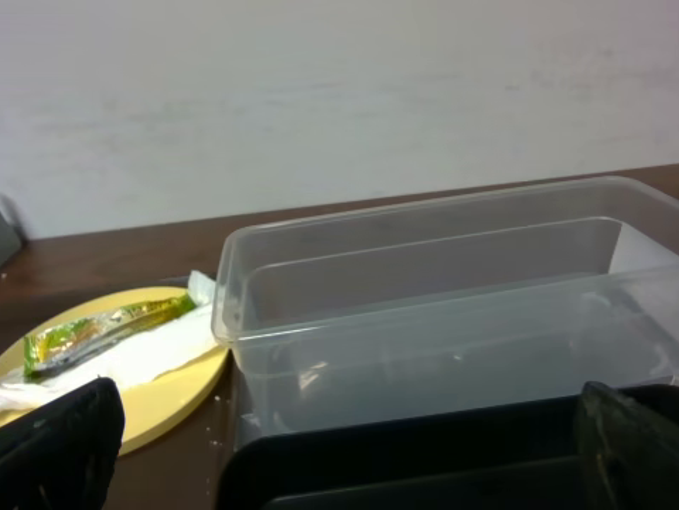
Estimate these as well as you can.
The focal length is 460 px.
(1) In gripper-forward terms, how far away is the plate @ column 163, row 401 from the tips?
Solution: 18.3 centimetres
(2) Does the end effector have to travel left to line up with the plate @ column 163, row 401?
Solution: yes
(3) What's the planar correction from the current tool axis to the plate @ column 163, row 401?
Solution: left by 13.1 centimetres and down by 16.4 centimetres
